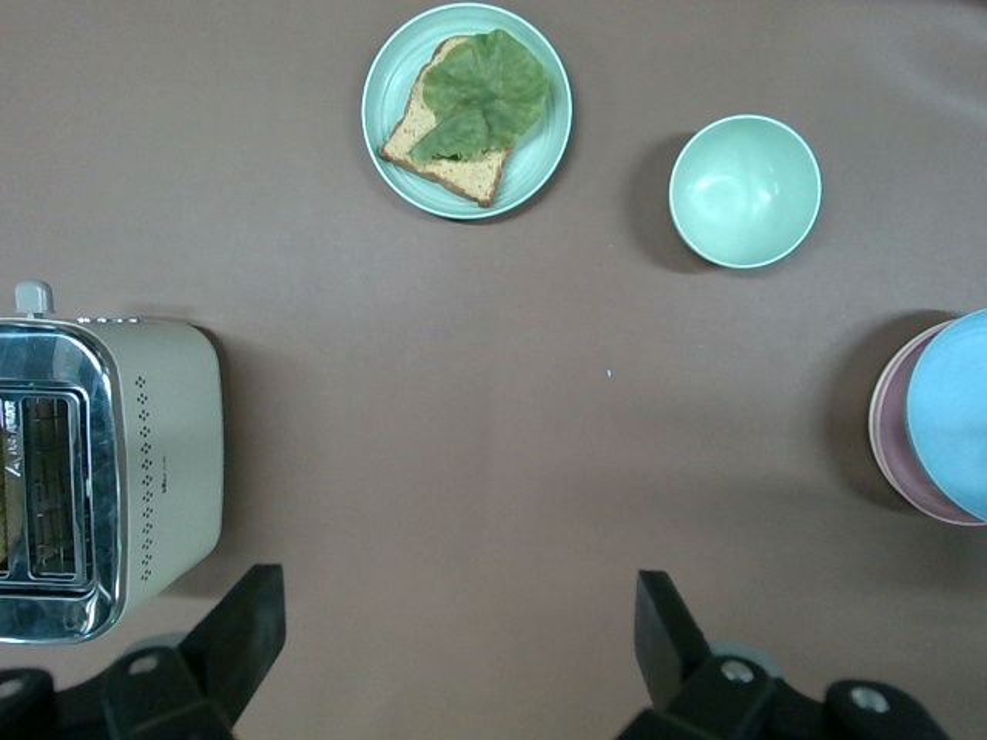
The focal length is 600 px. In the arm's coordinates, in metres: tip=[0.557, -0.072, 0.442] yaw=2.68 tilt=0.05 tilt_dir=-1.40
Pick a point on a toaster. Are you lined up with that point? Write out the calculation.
Toaster: at (111, 401)
Where the gripper would land: (502, 417)
Offset right in the image ≈ -0.287 m
Offset up in the image ≈ 0.036 m
Image right, in the arm's axes = (cos(yaw), sin(yaw)) = (cos(2.68), sin(2.68)) = (-0.895, 0.445)
Image up, in the arm's axes = (-sin(yaw), cos(yaw)) = (-0.445, -0.895)
Move = offset right × image right + offset up × image up = -0.287 × (-0.895, 0.445) + 0.036 × (-0.445, -0.895) = (0.241, -0.160) m
New position = tip + move = (0.557, -0.072) + (0.241, -0.160) = (0.798, -0.232) m
Distance to move = √(0.241² + (-0.160)²) = 0.289 m
Lined up (within 0.02 m)? 0.289 ≥ 0.02, so no
